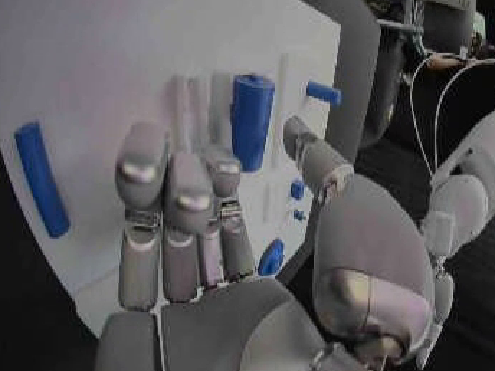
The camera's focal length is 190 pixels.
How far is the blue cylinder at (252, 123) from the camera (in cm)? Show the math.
True size ≈ 2.6 cm
Opposite edges: (232, 122), (268, 125)
Size in the image = √((268 - 232)² + (125 - 122)²) = 36 px
Distance from the camera = focal length · true size / size in the image = 190 · 2.6 / 36 = 13.7 cm
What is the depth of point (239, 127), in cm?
13.9
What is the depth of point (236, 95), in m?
0.131
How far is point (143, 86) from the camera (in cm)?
9.9
